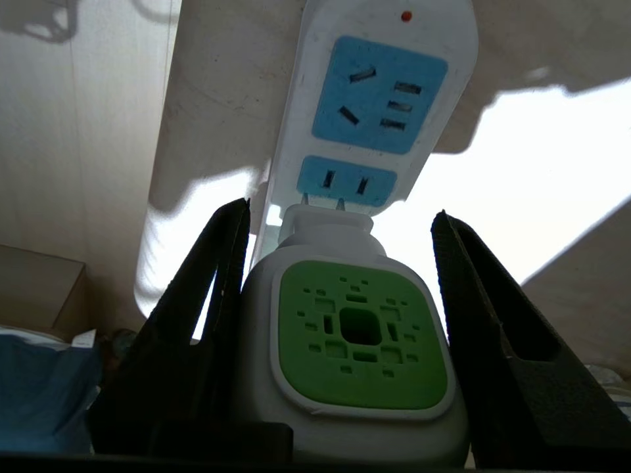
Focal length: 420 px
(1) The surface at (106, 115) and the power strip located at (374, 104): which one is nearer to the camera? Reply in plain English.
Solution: The power strip located at (374, 104) is the nearer one.
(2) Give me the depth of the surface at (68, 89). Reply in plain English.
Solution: Around 40 inches.
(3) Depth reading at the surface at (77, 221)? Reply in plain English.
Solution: 51 inches.
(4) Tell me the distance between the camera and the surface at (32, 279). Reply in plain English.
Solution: Somewhere near 53 inches.
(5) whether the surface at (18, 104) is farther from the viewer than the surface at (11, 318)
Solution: no
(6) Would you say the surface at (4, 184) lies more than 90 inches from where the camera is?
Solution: no
